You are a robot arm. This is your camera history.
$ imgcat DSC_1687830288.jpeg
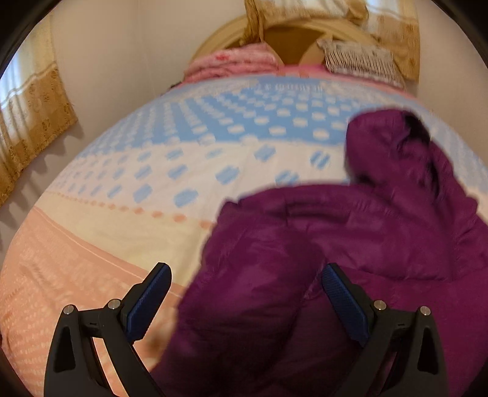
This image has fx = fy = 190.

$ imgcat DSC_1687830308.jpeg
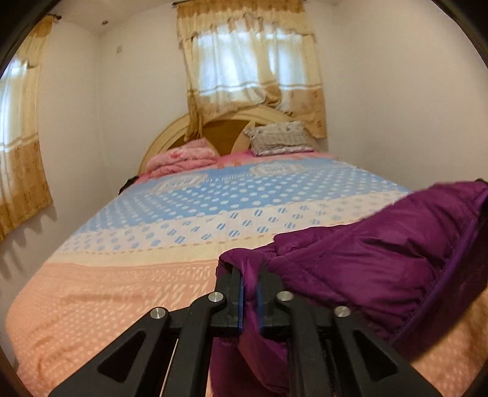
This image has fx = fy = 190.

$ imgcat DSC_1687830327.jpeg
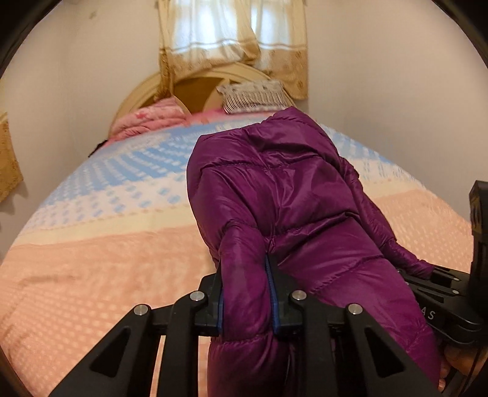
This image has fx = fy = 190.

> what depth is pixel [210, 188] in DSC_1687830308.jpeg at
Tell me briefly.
Close to 846 millimeters.
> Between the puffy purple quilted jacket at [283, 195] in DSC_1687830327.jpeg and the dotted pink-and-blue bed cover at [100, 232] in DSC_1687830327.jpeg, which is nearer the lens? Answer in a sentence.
The puffy purple quilted jacket is the nearer one.
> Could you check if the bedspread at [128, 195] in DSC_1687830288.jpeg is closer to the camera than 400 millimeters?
yes
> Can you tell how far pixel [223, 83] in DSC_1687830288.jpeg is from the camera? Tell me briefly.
Around 678 millimeters.
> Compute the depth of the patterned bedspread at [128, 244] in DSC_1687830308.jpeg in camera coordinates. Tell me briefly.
Roughly 457 millimeters from the viewpoint.
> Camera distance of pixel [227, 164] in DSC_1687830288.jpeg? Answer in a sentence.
I'd estimate 242 millimeters.
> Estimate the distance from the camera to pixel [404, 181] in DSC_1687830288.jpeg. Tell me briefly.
Around 157 millimeters.
